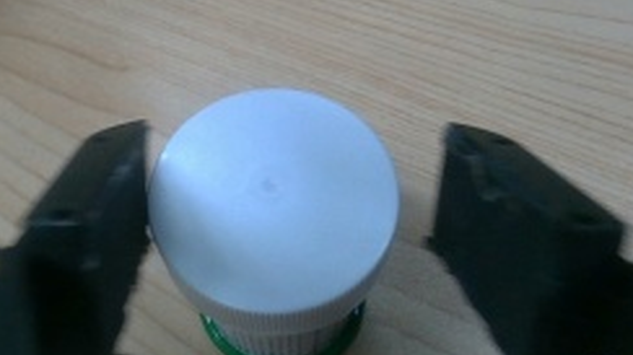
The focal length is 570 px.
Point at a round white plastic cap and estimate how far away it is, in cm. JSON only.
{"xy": [273, 187], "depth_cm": 9.0}
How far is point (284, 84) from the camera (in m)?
0.169
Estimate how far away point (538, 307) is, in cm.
7.0
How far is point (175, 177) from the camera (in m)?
0.093
